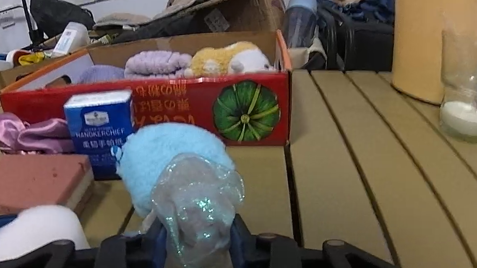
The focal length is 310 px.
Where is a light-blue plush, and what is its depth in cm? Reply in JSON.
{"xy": [147, 151], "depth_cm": 21.2}
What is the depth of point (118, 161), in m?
0.23
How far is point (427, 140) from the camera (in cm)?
24.7
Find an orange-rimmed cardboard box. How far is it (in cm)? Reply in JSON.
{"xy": [247, 109], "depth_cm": 25.8}
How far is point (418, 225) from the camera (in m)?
0.16
